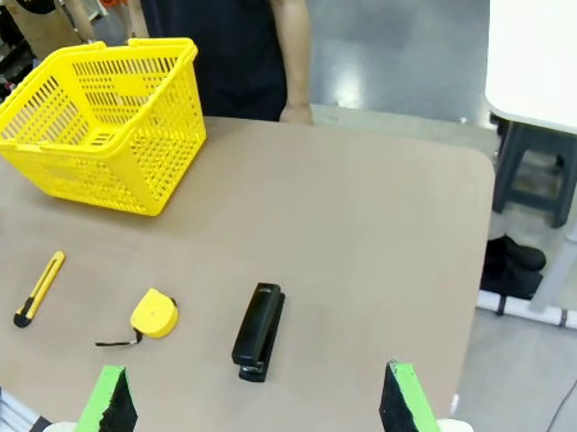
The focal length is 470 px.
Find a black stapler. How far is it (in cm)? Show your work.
Pixel: (259, 329)
Edge pixels: (245, 379), (268, 284)
Size in the image = √((268 - 245)² + (379 - 284)²) = 98 px
True size ≈ 11.7 cm
Distance from the camera = focal length × true size / size in the image = 470 × 11.7 / 98 = 56.1 cm
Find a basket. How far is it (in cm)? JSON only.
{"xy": [77, 124], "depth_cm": 88.0}
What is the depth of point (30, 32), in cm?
191.7
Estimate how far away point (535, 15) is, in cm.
85.1
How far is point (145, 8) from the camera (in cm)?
86.5
